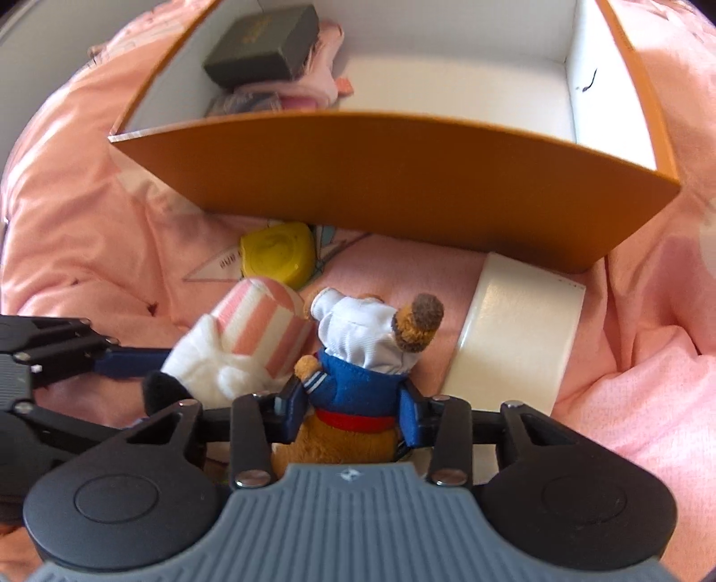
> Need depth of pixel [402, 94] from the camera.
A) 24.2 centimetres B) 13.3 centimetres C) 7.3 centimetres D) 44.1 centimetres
A
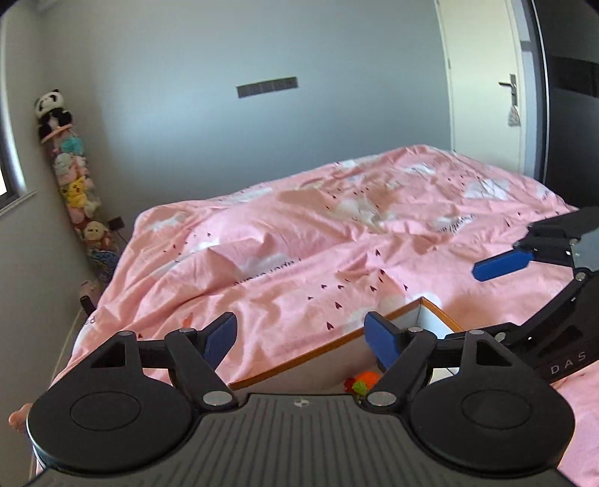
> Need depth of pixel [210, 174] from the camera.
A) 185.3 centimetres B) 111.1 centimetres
A
